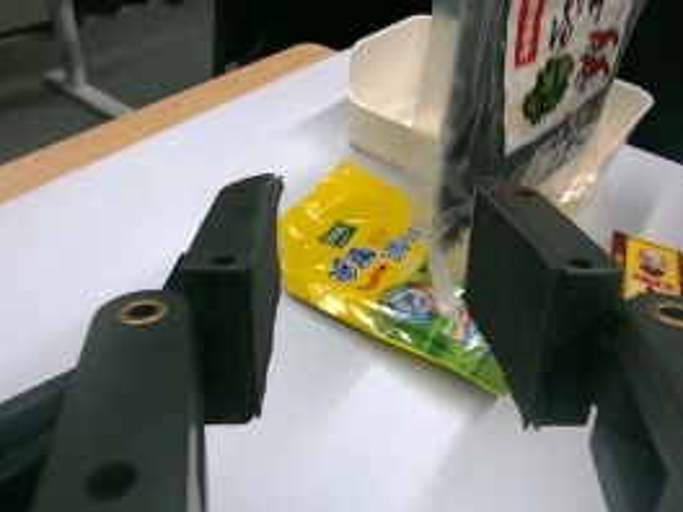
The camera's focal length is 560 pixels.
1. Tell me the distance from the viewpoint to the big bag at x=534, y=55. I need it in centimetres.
23.5 centimetres
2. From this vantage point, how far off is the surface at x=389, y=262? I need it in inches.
15.6 inches
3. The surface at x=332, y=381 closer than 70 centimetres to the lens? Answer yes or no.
Yes
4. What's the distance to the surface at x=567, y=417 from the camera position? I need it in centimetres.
8.6 centimetres
